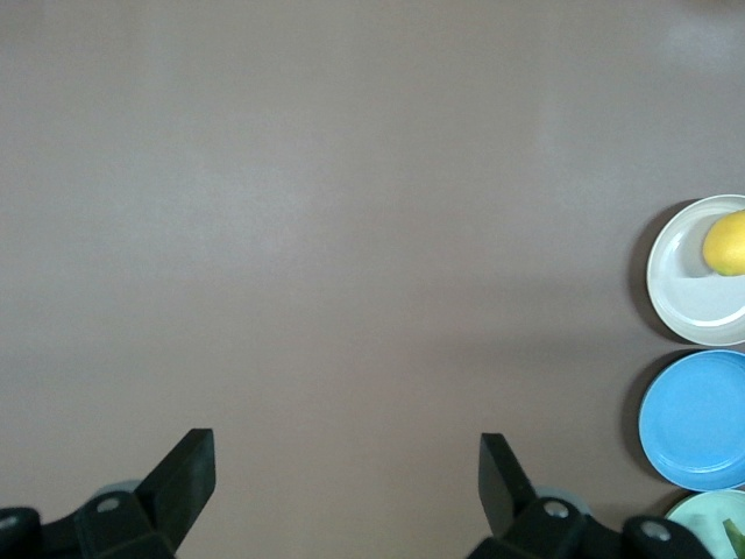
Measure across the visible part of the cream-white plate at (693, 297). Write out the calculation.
Real size: about 18.2 cm
Opposite edges: (696, 202), (696, 342)
Size in pixels = 342 - 202 = 140 px
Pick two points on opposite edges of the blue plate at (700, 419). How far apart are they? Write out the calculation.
Real size: about 18.4 cm
Opposite edges: (691, 354), (691, 489)
Size in pixels = 489 - 354 = 135 px
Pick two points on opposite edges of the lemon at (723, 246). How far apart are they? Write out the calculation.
Real size: about 7.3 cm
Opposite edges: (723, 217), (723, 275)
Size in pixels = 275 - 217 = 58 px
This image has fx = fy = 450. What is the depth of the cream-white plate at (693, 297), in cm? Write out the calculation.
Distance from the camera = focal length * real size / size in pixels = 450 * 18.2 / 140 = 58.5 cm
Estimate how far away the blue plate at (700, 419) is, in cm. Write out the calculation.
Distance from the camera = focal length * real size / size in pixels = 450 * 18.4 / 135 = 61.3 cm
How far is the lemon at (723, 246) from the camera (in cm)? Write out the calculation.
Distance from the camera = focal length * real size / size in pixels = 450 * 7.3 / 58 = 56.6 cm
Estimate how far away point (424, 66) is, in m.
0.57
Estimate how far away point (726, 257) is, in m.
0.55
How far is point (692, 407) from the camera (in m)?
0.60
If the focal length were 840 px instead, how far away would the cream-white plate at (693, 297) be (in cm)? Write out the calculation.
Distance from the camera = focal length * real size / size in pixels = 840 * 18.2 / 140 = 109.2 cm
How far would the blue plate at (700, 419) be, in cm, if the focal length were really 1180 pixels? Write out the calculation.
Distance from the camera = focal length * real size / size in pixels = 1180 * 18.4 / 135 = 160.8 cm
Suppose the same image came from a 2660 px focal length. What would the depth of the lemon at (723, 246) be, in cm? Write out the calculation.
Distance from the camera = focal length * real size / size in pixels = 2660 * 7.3 / 58 = 334.8 cm
